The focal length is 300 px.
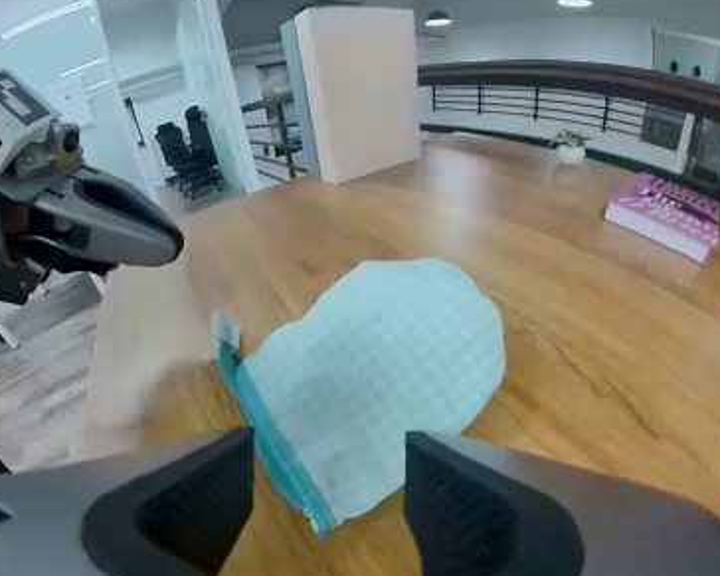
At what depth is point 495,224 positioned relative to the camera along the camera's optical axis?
37.9 cm

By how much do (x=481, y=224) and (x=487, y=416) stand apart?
27.4 cm

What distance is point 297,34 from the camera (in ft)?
1.390

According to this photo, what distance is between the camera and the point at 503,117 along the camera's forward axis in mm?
4991

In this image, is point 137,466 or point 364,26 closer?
point 137,466

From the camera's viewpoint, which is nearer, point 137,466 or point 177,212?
point 137,466

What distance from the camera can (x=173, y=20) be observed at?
8.584 ft

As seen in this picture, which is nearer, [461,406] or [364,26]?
[461,406]

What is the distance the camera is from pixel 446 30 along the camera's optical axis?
473.4cm

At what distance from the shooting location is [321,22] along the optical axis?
39.4 centimetres

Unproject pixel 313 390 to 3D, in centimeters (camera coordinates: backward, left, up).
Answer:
(-18.1, 2.9, -6.5)

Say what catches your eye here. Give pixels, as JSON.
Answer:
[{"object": "pink book", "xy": [665, 204]}]

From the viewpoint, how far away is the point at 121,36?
2389 millimetres

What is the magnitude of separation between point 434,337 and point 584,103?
5881 millimetres

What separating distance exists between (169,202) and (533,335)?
4338 millimetres

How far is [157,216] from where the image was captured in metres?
0.196

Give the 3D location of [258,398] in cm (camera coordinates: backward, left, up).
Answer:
(-18.6, 6.7, -7.4)

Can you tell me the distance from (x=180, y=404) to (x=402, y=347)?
17.4 cm
